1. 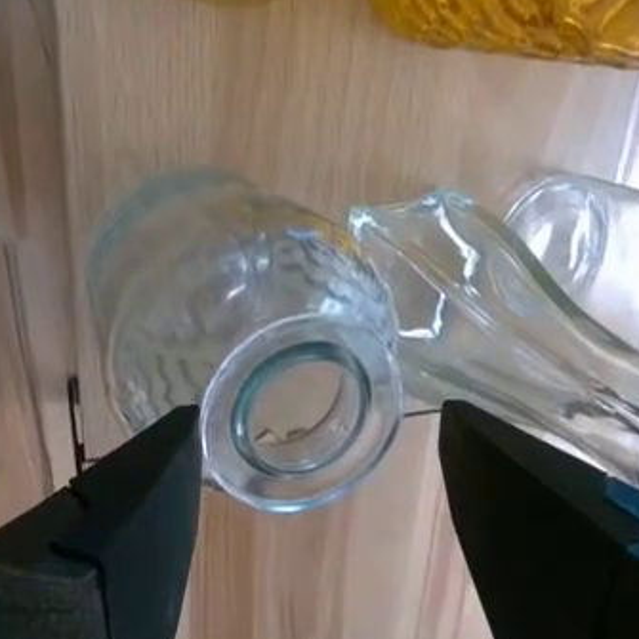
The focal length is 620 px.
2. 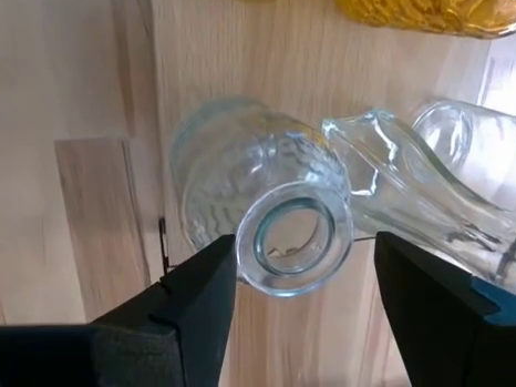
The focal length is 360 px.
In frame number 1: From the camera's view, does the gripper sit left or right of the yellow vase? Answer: left
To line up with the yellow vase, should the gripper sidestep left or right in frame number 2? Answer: right
